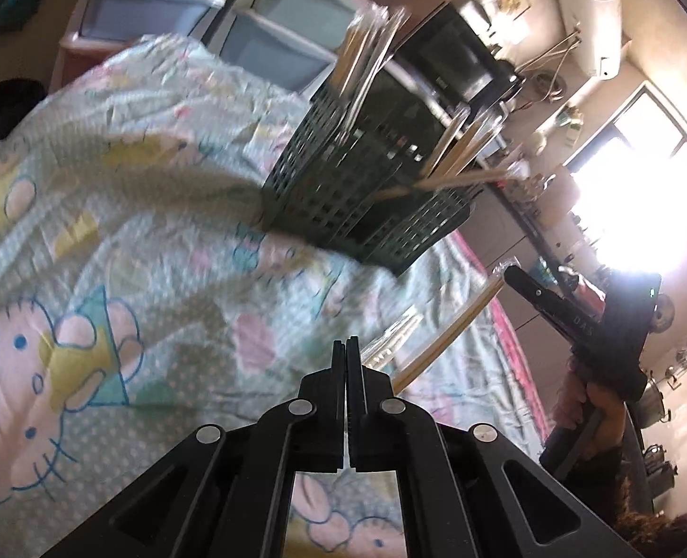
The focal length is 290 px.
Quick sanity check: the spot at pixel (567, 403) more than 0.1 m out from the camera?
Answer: Yes
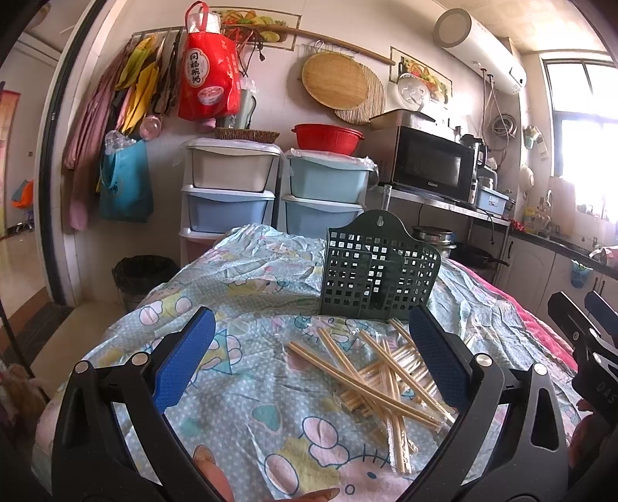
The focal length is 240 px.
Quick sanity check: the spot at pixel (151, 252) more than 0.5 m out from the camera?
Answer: Yes
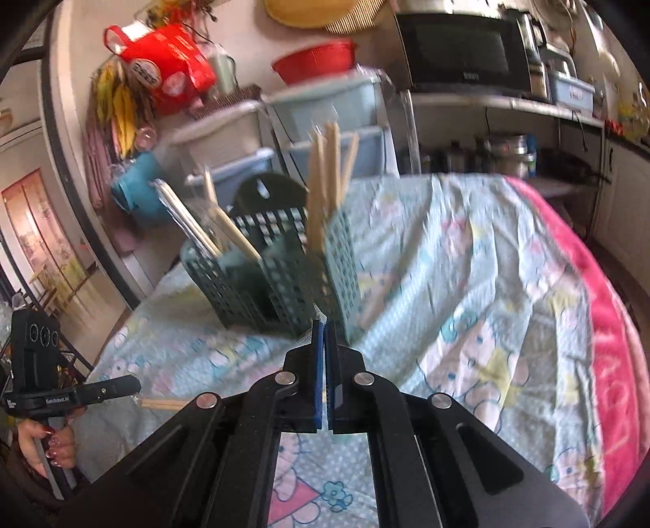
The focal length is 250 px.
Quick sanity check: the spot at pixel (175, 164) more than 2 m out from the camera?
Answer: No
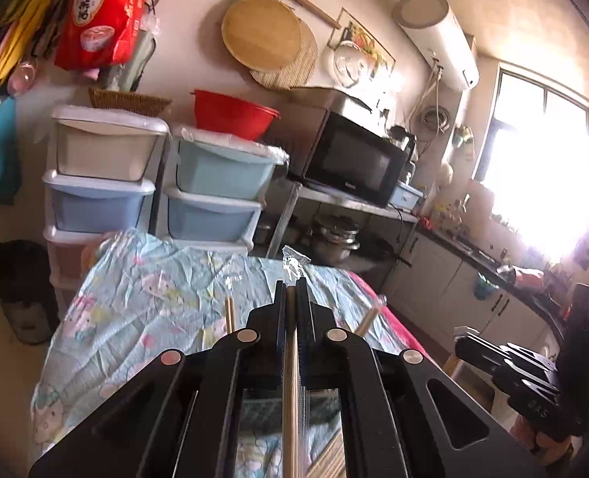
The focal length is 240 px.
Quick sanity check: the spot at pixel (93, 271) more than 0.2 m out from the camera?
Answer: Yes
